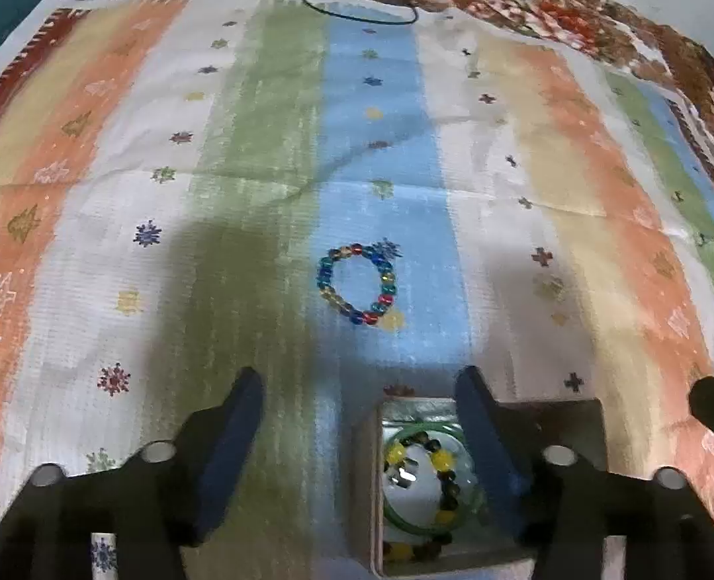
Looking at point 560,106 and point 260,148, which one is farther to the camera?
point 560,106

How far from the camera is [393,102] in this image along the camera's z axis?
40.5 centimetres

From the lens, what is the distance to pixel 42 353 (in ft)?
0.72

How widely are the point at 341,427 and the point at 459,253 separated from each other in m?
0.17

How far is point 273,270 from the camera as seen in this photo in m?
0.29

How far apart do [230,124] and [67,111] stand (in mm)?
201

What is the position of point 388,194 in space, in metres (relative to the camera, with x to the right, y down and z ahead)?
(0.027, -0.081, 0.338)

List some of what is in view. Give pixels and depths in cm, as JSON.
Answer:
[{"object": "striped cloth", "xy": [550, 209], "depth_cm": 36.2}]

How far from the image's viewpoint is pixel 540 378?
27.9 cm

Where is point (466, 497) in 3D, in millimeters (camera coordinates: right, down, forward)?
(69, 133, 229)

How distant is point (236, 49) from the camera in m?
0.41

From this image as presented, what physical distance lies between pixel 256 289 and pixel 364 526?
0.561ft

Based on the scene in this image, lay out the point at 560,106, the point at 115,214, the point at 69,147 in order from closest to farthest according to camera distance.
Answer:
1. the point at 115,214
2. the point at 69,147
3. the point at 560,106

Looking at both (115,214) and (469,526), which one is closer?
(469,526)

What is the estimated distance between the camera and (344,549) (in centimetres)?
20.3

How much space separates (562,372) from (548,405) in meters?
0.09

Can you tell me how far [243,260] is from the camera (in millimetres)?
286

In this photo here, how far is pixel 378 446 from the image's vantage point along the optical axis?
0.18m
